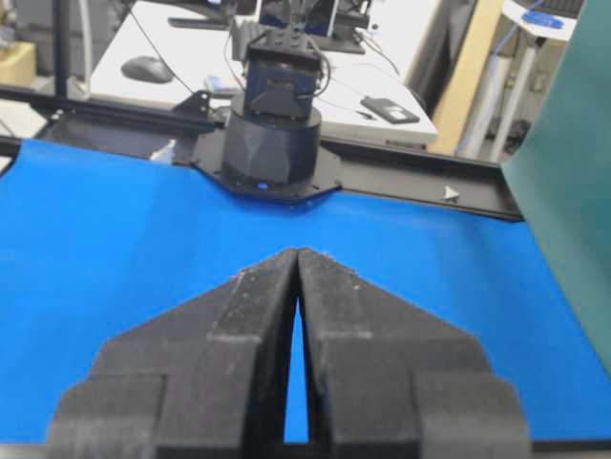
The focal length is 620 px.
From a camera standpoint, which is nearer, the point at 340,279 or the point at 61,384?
the point at 340,279

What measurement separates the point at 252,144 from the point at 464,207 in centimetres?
30.9

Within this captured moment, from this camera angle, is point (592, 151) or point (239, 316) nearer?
point (239, 316)

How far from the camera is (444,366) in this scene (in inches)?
3.25

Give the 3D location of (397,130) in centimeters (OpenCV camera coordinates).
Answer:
(18.0, -20.2, 116.2)

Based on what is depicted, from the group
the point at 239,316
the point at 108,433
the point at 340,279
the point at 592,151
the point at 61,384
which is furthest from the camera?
the point at 592,151

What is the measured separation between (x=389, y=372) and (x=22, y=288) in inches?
21.37

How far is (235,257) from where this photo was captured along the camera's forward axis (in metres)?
0.66

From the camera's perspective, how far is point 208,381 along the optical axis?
80 millimetres

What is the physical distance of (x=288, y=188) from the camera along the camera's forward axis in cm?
77.8

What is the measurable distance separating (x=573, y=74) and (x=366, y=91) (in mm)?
640

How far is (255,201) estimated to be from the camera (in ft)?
2.53

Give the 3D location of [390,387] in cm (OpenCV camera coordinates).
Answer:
(1.1, 1.9, 7.9)

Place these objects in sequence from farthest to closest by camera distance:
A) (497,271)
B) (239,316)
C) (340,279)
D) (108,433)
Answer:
1. (497,271)
2. (340,279)
3. (239,316)
4. (108,433)

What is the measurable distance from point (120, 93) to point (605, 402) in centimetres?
82.4

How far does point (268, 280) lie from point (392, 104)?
1180 millimetres

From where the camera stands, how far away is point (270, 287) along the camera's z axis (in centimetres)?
12.0

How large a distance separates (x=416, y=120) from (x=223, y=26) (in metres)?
0.54

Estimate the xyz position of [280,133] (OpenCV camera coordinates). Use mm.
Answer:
(-26, -126, 744)

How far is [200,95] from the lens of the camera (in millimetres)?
937

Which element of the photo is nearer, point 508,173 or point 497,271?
point 497,271

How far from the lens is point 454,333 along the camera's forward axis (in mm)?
95

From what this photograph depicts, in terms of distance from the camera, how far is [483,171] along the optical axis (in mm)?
964
